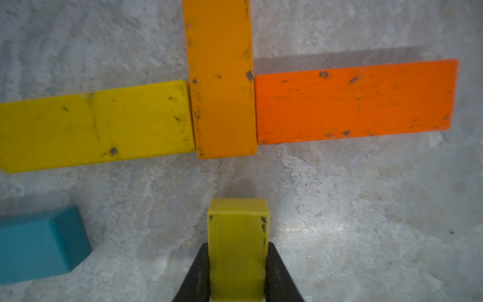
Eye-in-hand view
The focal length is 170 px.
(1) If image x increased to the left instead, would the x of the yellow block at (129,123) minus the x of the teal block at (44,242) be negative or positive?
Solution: negative
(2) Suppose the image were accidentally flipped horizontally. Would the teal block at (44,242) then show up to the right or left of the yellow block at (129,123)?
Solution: right
